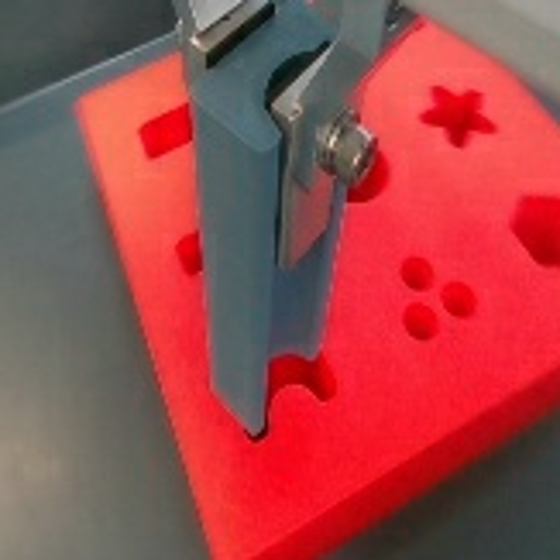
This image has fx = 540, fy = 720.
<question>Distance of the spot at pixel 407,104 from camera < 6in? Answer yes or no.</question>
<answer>No.</answer>
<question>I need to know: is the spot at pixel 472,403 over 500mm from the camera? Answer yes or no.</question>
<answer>No.</answer>
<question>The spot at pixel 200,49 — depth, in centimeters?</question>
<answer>Seen from the camera, the spot at pixel 200,49 lies at a depth of 12.1cm.</answer>
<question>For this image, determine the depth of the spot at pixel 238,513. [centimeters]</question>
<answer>The camera is separated from the spot at pixel 238,513 by 19.9cm.</answer>
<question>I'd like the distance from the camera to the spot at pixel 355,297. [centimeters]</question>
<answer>The spot at pixel 355,297 has a depth from the camera of 24.4cm.</answer>
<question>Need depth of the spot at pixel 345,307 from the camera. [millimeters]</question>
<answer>The spot at pixel 345,307 is at a depth of 242mm.</answer>
